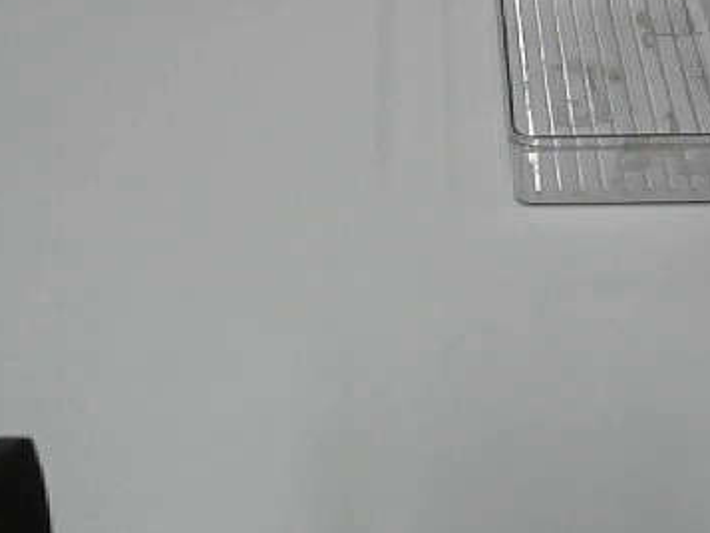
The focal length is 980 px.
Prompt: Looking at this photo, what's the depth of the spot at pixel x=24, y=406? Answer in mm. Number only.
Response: 416

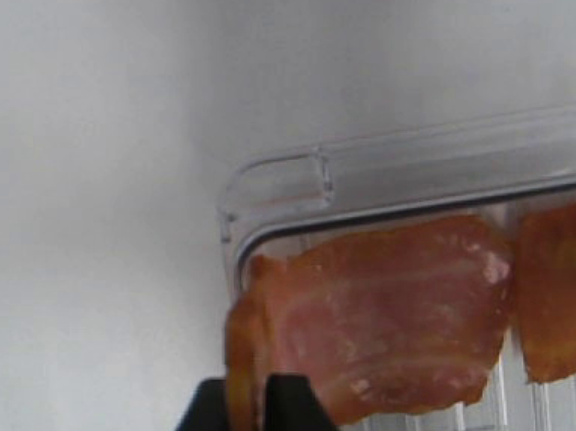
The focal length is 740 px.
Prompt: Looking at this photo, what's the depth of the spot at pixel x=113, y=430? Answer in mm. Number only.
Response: 188

